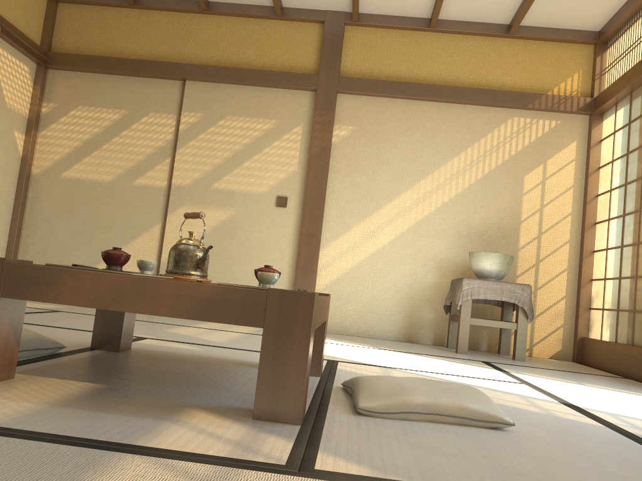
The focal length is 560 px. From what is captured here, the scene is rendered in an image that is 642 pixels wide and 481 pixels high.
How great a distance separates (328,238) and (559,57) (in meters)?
2.71

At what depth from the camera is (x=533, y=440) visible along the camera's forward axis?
159 centimetres

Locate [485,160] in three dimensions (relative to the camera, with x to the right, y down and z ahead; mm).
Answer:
(1505, -731, 5084)

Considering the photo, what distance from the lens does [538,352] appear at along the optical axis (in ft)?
16.0

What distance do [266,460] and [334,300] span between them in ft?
12.8

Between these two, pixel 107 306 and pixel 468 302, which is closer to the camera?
pixel 107 306

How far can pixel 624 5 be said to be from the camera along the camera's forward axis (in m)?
4.59

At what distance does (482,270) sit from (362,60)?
228 cm

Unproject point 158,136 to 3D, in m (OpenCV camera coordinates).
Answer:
(-1.55, -1.00, 5.32)

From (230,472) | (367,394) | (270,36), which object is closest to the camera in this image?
(230,472)

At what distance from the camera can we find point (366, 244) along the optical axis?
16.6 ft

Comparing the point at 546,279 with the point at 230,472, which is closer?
the point at 230,472

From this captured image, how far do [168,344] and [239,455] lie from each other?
5.91 ft

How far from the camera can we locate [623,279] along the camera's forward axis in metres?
4.29

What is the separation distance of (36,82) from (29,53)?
31 cm

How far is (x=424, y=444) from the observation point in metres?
1.41

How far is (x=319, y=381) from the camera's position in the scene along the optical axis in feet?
7.30

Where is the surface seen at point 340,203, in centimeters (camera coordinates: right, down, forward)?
(18, -34, 512)

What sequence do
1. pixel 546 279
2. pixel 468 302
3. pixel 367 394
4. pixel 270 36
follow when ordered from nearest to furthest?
pixel 367 394, pixel 468 302, pixel 546 279, pixel 270 36

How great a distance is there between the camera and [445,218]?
5.05 metres

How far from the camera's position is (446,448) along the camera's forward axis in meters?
1.39

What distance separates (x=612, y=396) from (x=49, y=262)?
476cm

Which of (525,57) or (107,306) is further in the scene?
(525,57)
